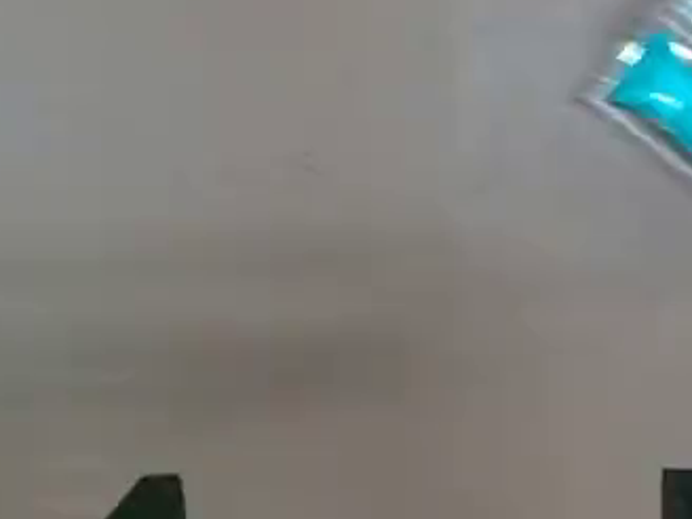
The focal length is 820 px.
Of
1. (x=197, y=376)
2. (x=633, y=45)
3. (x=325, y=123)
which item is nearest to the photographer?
(x=633, y=45)

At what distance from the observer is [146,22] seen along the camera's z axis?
2.006ft

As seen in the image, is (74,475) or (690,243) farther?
(74,475)

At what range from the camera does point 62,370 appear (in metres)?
0.67

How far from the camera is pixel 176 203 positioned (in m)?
0.63

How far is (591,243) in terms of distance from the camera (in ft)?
1.93

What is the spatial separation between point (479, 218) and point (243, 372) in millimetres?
213

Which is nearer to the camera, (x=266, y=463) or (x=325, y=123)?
(x=325, y=123)

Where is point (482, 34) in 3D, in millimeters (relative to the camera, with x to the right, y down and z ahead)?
(98, -163, 575)

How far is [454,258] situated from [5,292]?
1.111 ft

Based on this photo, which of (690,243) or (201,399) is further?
(201,399)

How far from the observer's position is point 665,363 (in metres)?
0.59

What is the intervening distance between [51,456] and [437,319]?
12.39 inches

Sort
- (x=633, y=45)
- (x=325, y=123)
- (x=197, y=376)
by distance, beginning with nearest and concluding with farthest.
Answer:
(x=633, y=45), (x=325, y=123), (x=197, y=376)

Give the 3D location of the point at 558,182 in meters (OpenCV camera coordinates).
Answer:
(0.156, -0.056, 0.585)

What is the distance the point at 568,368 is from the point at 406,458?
14.2 cm

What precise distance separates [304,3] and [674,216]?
0.31 metres

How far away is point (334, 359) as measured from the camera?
633 mm

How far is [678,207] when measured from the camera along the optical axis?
57.4 cm

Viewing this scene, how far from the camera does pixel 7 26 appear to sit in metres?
0.63

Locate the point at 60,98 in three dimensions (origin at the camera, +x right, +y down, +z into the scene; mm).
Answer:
(-207, -120, 631)

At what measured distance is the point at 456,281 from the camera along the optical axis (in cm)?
60.9

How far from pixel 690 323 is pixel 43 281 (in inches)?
19.18
